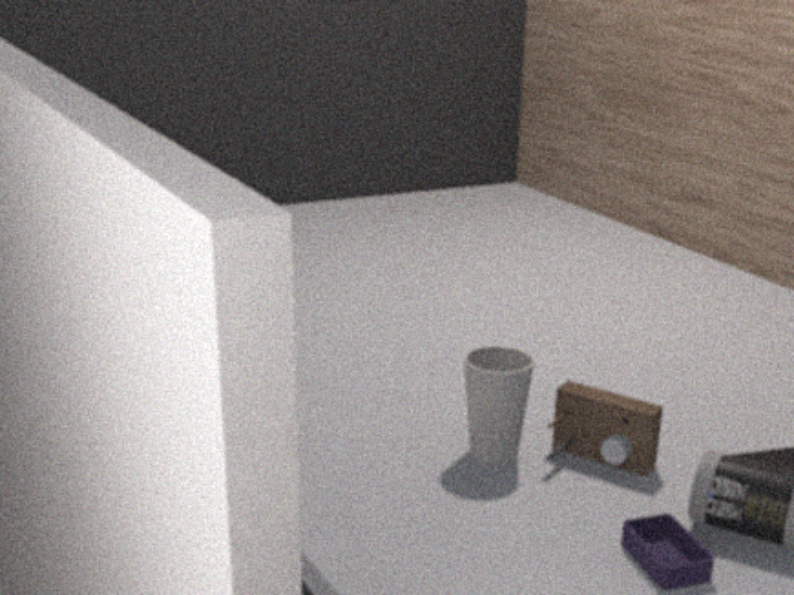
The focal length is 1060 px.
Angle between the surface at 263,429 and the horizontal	90 degrees
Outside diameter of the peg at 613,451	0.026 metres
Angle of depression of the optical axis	19 degrees
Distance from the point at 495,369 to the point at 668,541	0.256 metres
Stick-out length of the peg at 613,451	0.015 metres
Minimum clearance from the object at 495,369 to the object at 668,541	0.166 metres
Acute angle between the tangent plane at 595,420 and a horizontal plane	89 degrees
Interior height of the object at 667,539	0.019 metres
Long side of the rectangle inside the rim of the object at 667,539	0.073 metres
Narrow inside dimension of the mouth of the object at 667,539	0.043 metres
